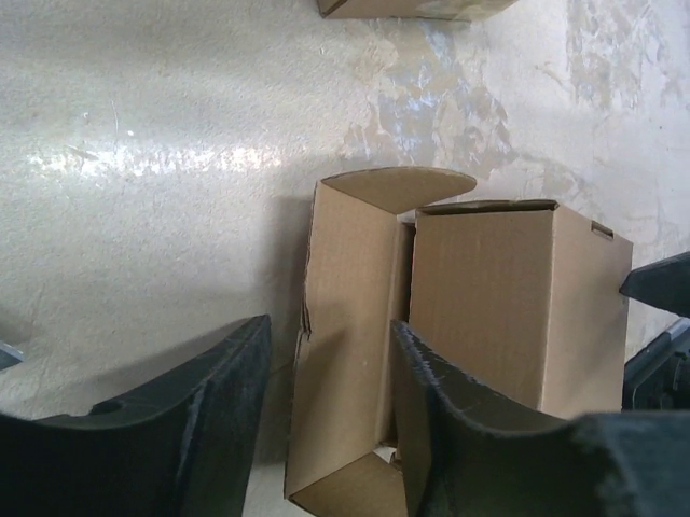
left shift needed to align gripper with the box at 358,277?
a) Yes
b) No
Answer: b
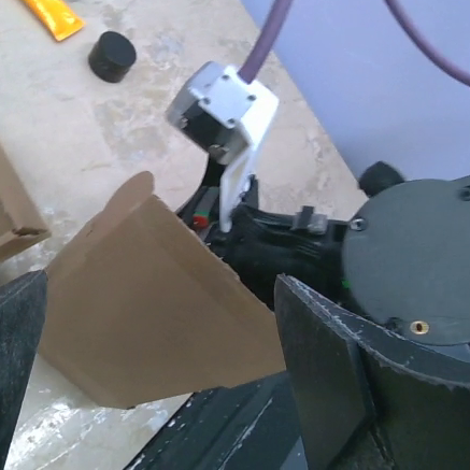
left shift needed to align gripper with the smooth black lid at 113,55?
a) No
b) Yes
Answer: b
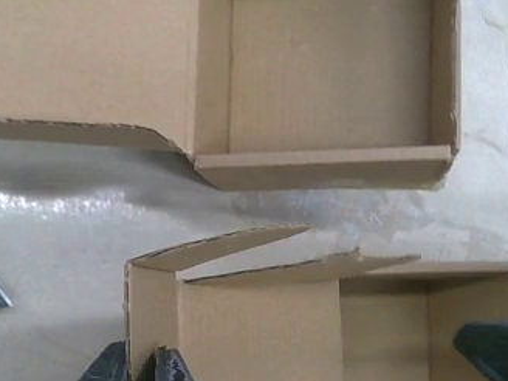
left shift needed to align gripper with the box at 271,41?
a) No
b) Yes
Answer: a
